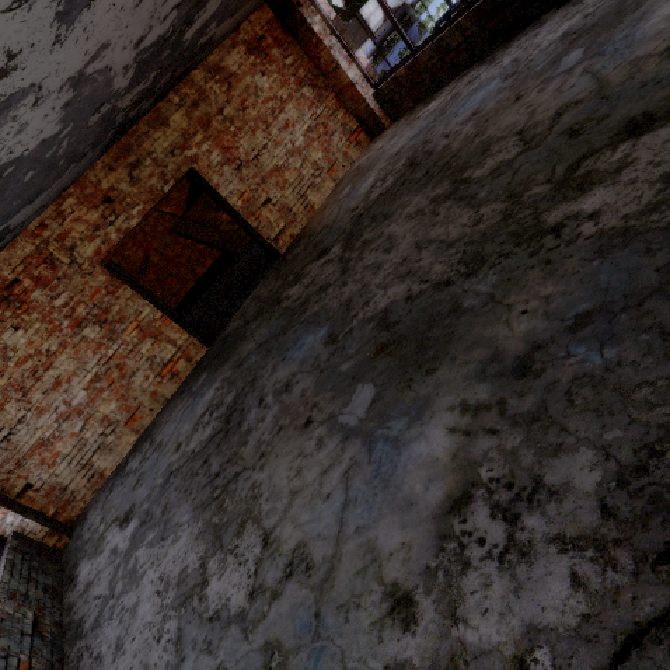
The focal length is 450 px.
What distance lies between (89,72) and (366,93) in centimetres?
636

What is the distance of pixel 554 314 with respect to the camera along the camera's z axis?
253 centimetres

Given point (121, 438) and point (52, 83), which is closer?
point (52, 83)

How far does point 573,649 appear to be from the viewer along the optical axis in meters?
1.38

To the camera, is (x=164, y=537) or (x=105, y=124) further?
(x=105, y=124)

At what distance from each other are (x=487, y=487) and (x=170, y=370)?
6948mm

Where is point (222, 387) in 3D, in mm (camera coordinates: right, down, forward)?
(-1531, 747, 6155)

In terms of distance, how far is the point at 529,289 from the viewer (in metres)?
2.85

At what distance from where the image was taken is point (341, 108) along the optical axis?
1017 cm

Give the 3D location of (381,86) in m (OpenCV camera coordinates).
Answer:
(0.98, -4.97, 9.54)

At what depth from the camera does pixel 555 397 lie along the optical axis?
2.13 metres

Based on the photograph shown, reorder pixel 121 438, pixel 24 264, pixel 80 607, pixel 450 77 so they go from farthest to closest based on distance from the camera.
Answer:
pixel 450 77
pixel 121 438
pixel 24 264
pixel 80 607

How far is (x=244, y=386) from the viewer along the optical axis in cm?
553

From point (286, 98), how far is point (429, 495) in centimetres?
920

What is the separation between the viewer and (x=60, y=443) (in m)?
7.08

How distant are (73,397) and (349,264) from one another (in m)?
4.94

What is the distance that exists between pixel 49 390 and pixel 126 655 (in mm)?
4942

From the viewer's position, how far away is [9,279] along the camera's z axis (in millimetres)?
6923

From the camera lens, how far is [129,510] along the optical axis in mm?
5495

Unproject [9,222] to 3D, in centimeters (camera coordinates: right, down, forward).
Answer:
(-423, -143, 617)

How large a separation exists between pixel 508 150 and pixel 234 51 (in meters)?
6.63

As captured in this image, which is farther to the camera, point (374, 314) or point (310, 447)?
point (374, 314)

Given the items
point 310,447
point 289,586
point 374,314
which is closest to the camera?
point 289,586
